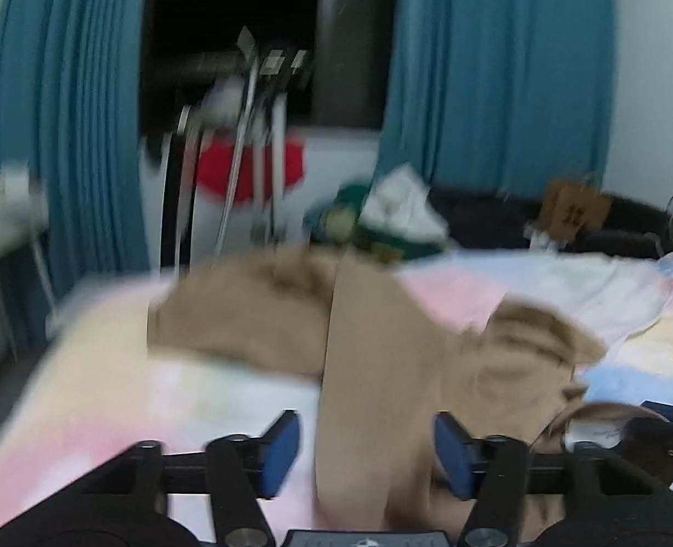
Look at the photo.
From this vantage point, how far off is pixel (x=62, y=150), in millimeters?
About 1474 millimeters.
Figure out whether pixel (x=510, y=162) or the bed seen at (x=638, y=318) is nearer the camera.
The bed seen at (x=638, y=318).
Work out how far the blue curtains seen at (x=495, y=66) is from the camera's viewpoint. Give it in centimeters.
About 168 centimeters.
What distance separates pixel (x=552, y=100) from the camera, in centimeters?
About 175 centimeters.
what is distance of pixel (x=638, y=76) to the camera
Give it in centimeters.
About 158 centimeters.
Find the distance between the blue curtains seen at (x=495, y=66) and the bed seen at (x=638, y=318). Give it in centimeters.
About 155 centimeters.
